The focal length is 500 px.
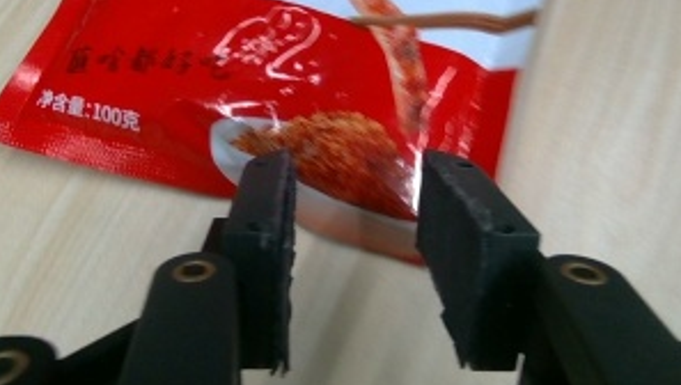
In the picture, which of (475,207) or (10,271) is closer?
(475,207)

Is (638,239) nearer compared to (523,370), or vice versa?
(523,370)

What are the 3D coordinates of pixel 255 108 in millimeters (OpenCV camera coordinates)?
(-25, -24, 143)

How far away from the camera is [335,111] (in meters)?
0.143

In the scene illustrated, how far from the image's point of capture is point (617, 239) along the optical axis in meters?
0.149

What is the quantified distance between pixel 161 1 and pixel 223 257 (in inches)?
4.58

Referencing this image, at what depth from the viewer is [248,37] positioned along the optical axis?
15.0 centimetres

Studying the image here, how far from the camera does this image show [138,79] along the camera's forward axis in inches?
5.79

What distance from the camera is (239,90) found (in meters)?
0.145

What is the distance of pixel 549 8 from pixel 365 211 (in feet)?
0.324

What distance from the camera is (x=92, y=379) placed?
6.3 centimetres

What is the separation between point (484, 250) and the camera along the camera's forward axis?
0.248 feet

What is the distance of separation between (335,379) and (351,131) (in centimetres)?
6.9

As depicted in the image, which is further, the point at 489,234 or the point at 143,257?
the point at 143,257

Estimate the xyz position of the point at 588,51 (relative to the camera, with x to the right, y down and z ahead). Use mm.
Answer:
(81, -47, 165)

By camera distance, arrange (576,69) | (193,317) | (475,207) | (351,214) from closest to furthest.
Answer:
(193,317) → (475,207) → (351,214) → (576,69)

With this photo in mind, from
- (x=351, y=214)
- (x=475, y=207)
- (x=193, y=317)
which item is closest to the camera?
(x=193, y=317)

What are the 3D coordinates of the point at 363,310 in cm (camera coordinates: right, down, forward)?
(0.6, 3.3, 14.5)

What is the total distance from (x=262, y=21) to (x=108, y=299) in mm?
96

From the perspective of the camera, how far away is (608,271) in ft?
0.244

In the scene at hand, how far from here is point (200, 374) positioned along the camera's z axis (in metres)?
0.053

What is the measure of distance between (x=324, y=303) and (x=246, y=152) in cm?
4.9
